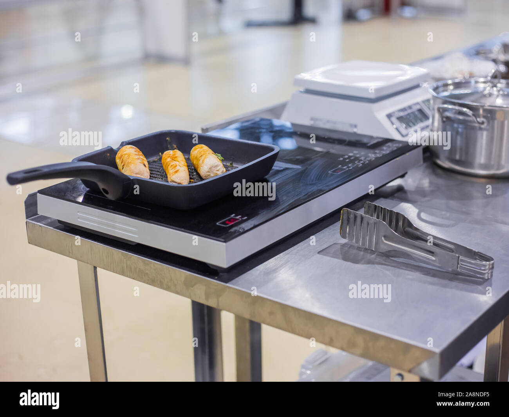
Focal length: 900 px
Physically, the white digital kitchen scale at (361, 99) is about 1 foot in length.
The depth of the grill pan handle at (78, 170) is 4 feet.
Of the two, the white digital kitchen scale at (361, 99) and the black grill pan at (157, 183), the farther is the white digital kitchen scale.
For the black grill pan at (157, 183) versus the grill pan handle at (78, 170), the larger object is the black grill pan.
